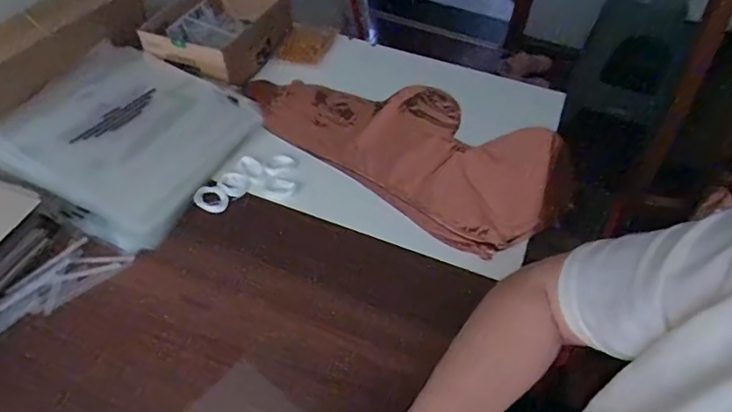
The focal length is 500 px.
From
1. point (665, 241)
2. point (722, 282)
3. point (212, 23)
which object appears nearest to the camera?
point (722, 282)

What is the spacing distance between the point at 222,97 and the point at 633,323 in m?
0.494

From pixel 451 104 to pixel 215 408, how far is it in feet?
1.566

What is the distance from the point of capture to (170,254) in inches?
19.98

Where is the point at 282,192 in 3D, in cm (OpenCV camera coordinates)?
(-9.3, -1.5, 56.0)

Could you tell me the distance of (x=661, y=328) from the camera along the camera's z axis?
294 mm

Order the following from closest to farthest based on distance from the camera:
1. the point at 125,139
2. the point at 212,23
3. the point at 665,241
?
the point at 665,241 → the point at 125,139 → the point at 212,23

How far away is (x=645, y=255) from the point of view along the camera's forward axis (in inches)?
12.66

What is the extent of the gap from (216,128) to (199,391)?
29.5 cm

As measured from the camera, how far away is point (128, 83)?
0.612 meters

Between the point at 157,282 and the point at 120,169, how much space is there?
0.135 m

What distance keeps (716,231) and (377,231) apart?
1.030 ft

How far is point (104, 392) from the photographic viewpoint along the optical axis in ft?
1.363

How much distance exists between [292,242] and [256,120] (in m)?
0.171

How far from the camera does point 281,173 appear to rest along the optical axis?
1.885ft

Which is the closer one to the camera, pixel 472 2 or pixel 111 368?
pixel 111 368

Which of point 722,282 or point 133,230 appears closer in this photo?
point 722,282

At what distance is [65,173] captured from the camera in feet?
1.711

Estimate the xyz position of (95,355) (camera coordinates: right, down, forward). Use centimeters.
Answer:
(-23.0, 12.7, 43.6)

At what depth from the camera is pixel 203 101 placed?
60.4cm

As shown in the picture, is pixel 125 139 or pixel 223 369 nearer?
pixel 223 369

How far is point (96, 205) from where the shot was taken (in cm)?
50.9

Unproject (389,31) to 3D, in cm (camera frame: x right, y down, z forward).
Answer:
(3.7, -27.4, 78.2)
